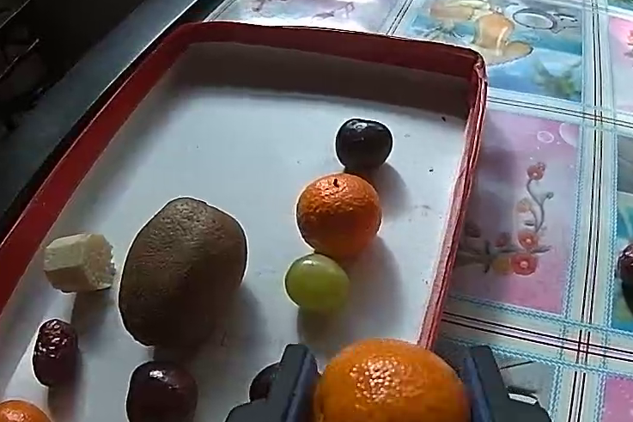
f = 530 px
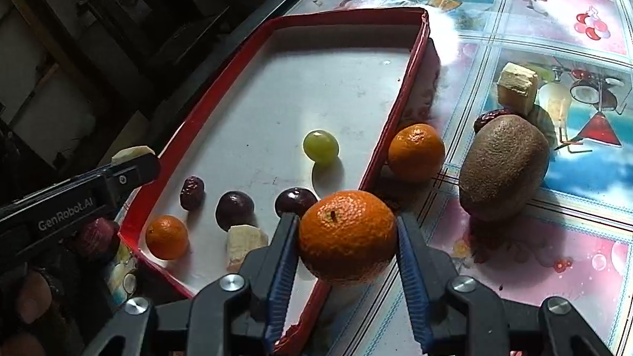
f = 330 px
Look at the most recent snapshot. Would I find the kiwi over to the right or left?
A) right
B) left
A
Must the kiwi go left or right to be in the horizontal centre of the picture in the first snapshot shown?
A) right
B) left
A
